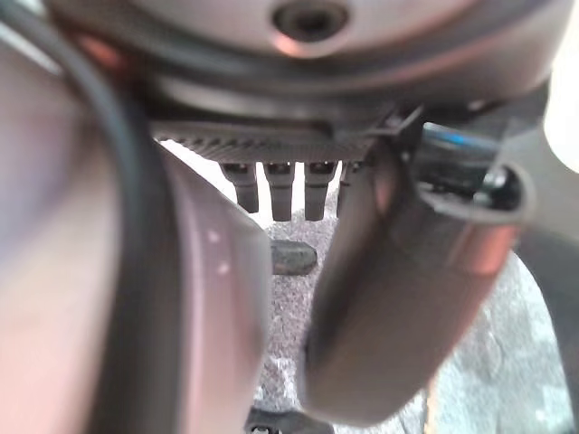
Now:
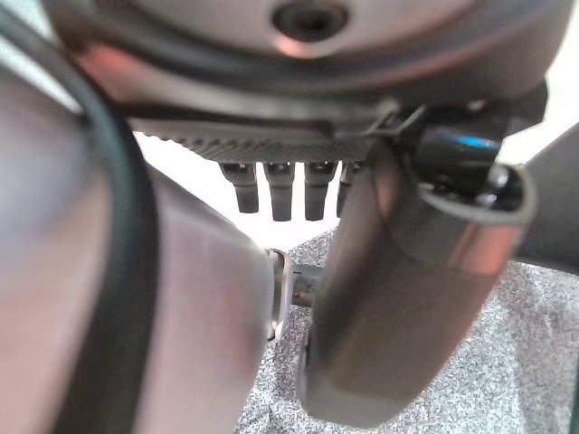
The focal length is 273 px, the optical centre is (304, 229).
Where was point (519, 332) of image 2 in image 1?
hidden
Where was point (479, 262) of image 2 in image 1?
on the gripper
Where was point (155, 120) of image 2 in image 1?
on the gripper
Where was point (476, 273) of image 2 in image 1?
on the gripper
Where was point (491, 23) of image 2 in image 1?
on the gripper
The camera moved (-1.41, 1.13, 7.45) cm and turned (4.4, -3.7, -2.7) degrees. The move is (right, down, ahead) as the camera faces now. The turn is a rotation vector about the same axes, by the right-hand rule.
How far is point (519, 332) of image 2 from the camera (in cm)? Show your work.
Match in image 1: hidden, so can't triangulate
Depth ≈ 46.8 cm
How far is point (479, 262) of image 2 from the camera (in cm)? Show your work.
Match in image 1: it moves with the camera, so can't triangulate
Depth ≈ 6.0 cm
